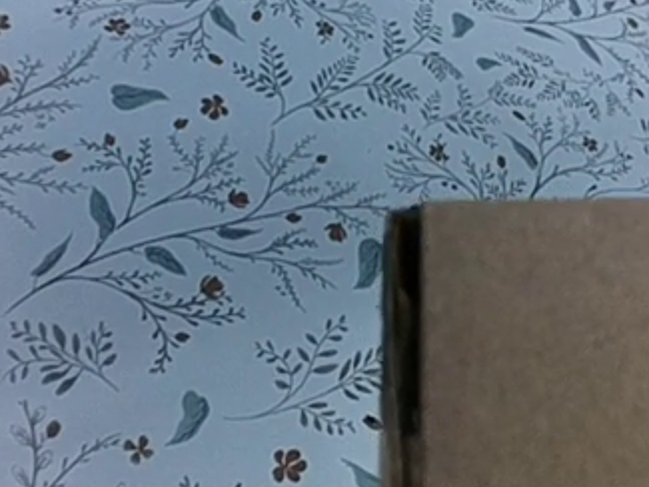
how far away is point 648,420 from the camera in this shot
(in metres) Tell me briefly.
0.052 metres, roughly.
When you look at this photo, can you tell me which of the two, point 266,92 or point 178,456, is positioned farther away from the camera that took it? Answer in a sentence.
It's point 266,92.
Depth to point 16,284, please. (in metres) Answer in a sentence.
I'd estimate 0.301 metres.
